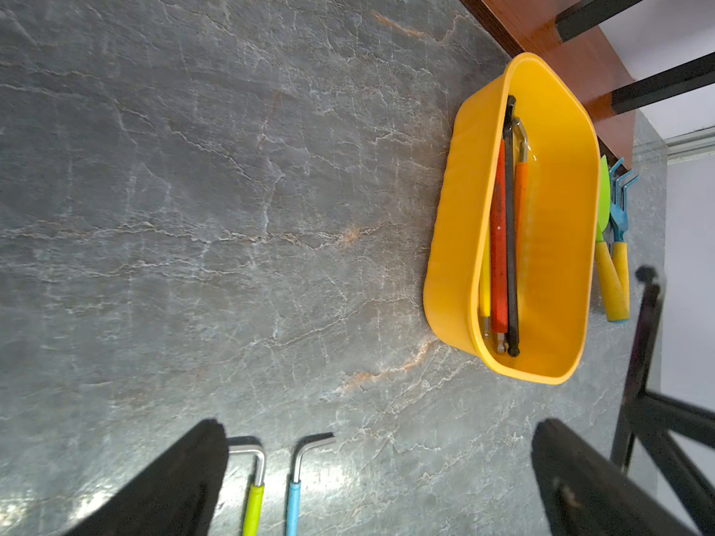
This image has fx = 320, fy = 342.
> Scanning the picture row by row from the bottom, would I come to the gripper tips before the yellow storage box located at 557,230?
yes
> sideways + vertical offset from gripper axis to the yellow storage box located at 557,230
18.8 cm right, 4.2 cm down
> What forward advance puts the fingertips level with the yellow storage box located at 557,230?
24.4 cm
